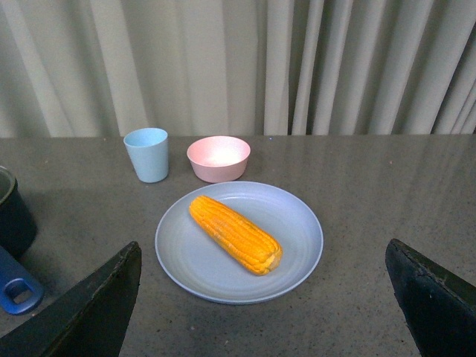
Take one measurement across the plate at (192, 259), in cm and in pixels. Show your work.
Physical size ~ 21.4 cm
Edges: (155, 242), (323, 242)
Size in pixels = 323 - 155 = 168 px
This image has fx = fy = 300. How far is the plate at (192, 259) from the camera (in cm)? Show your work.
Depth = focal length * physical size / size in pixels = 300 * 21.4 / 168 = 38.2 cm
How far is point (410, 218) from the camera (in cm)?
46.0
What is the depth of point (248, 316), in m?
0.323
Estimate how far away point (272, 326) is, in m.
0.314
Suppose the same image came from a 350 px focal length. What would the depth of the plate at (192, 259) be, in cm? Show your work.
Depth = focal length * physical size / size in pixels = 350 * 21.4 / 168 = 44.6 cm
